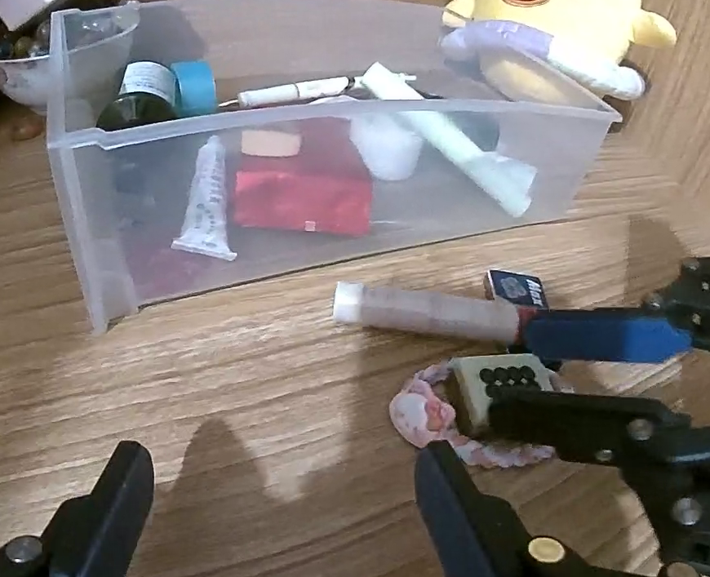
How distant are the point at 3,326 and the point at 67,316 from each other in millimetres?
27

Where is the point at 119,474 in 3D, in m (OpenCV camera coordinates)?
(-0.048, 0.038, 0.090)

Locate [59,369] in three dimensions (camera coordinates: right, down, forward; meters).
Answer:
(-0.101, 0.027, 0.149)

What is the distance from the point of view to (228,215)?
0.162m

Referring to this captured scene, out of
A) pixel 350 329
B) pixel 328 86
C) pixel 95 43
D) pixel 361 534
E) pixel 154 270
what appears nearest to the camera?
pixel 361 534

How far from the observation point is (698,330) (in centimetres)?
13.6

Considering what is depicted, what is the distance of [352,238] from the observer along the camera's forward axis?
0.670 ft

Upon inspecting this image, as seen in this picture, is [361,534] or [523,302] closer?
[361,534]

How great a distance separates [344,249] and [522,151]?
0.094 metres

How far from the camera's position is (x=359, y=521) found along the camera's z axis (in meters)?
0.136

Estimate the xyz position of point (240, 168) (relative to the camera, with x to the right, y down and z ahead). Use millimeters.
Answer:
(-35, -37, 149)

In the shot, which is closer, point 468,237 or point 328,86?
point 468,237

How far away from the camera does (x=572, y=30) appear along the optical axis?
0.320 metres

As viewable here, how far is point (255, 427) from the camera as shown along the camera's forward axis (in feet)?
0.496

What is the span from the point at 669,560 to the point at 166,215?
0.168 m

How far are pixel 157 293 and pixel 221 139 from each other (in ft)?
0.215

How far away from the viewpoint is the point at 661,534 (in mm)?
91

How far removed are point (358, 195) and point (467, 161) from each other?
2.02 inches

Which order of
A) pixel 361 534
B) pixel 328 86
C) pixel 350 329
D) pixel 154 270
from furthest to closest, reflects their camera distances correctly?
pixel 328 86 > pixel 350 329 > pixel 154 270 > pixel 361 534

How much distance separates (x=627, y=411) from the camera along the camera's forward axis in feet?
0.378

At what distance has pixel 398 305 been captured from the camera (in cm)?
18.0

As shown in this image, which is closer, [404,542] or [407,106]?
[404,542]

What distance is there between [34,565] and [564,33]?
41.4 cm
